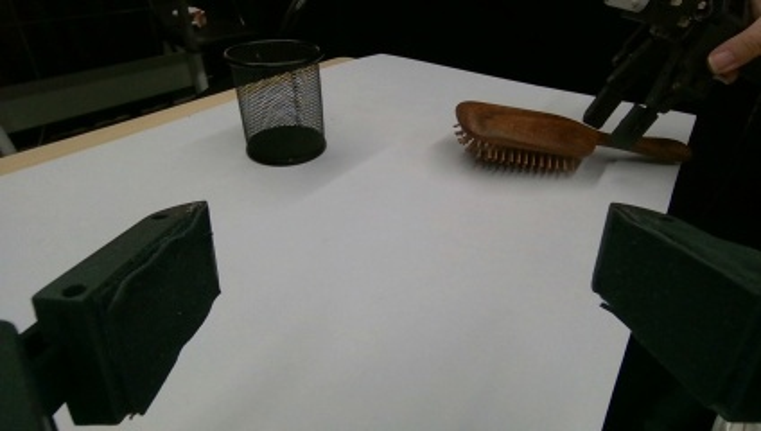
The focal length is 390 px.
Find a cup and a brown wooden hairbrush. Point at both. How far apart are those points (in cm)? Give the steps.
Cup: at (291, 72), depth ≈ 33.5 cm
Brown wooden hairbrush: at (519, 139), depth ≈ 35.3 cm
Difference in the image plane ≈ 21.0 cm
Depth difference = 35.3 − 33.5 = 1.8 cm
Straight-line distance = √(difference in the image plane² + depth difference²) = √(21.0² + 1.8²) = 21.1 cm
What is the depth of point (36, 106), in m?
1.402
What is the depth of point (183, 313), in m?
0.078
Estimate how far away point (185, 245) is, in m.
0.078
